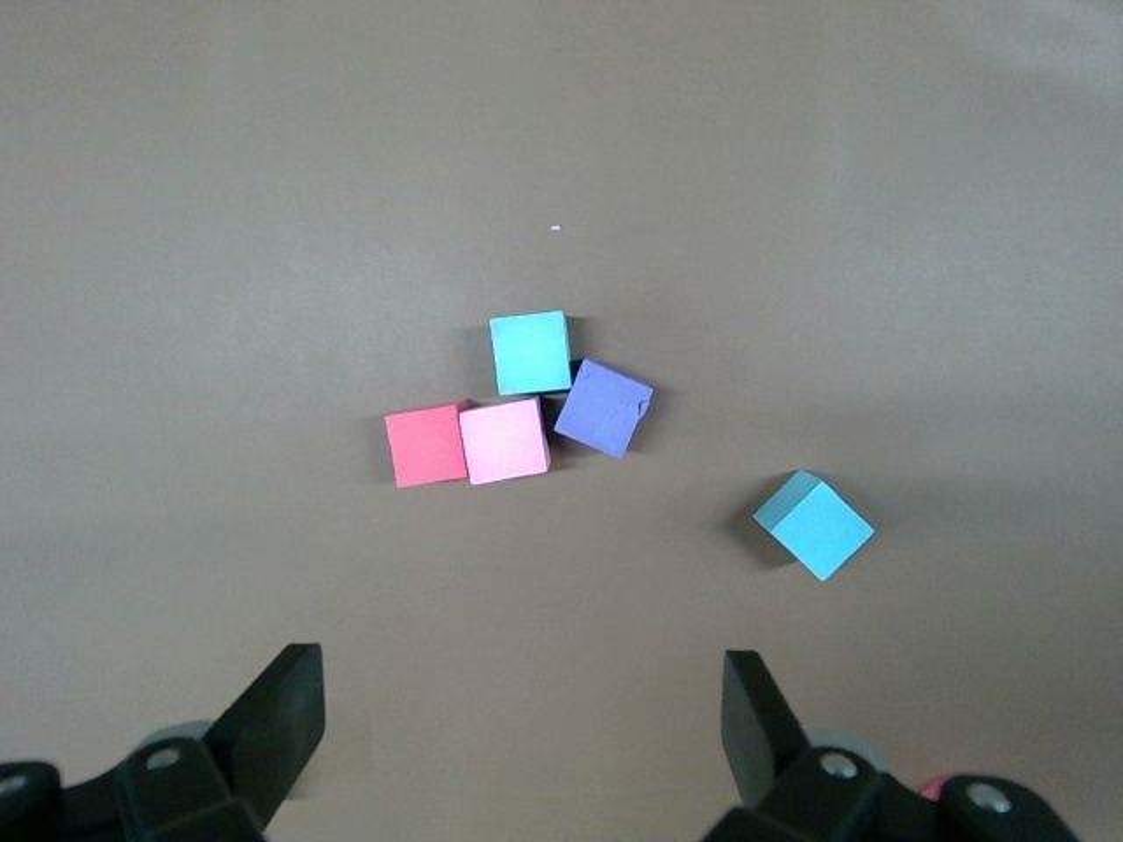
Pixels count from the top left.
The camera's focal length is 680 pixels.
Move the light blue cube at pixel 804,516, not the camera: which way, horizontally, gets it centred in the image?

Left.

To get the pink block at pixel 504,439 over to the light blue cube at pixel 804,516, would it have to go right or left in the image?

Right.

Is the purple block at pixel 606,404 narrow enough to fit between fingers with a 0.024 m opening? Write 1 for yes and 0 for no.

0

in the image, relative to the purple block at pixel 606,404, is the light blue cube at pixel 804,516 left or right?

Right.

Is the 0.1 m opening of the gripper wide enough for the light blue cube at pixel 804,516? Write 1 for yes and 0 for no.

1

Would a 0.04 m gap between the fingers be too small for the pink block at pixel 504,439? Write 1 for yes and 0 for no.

1

